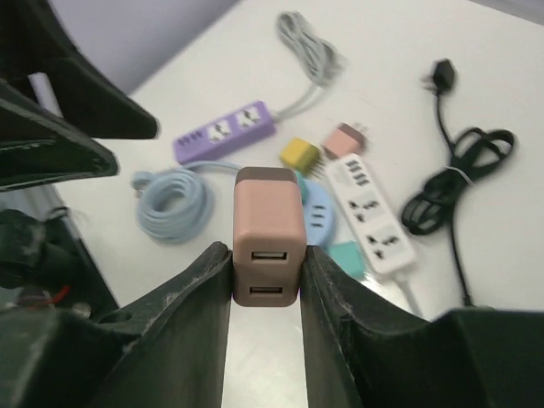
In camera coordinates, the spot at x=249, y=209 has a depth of 5 inches.
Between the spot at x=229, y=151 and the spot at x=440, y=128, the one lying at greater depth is the spot at x=229, y=151.
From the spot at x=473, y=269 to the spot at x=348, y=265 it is 5 inches.
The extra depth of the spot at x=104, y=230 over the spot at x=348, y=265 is 7 inches.
